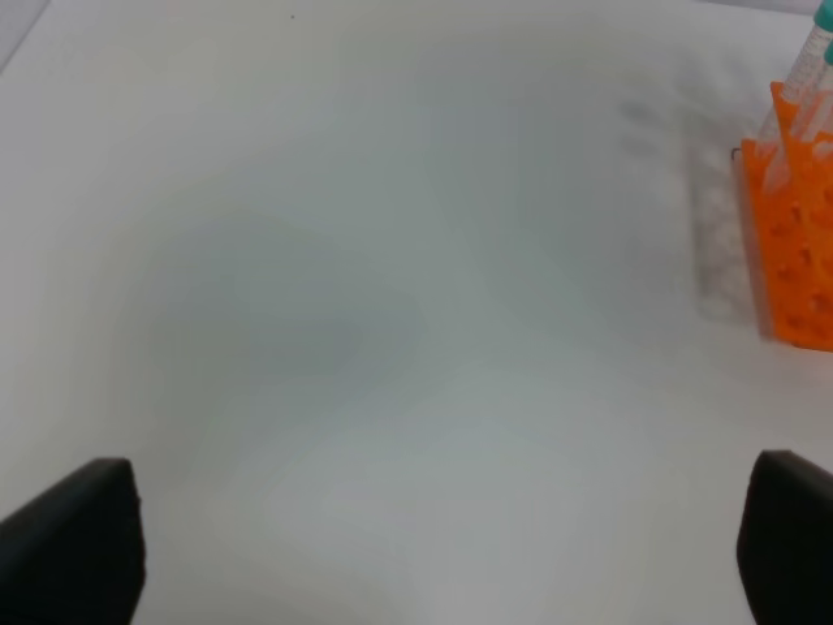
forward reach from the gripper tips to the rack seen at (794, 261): 34.5 centimetres
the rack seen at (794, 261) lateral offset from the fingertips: 21.8 centimetres to the right
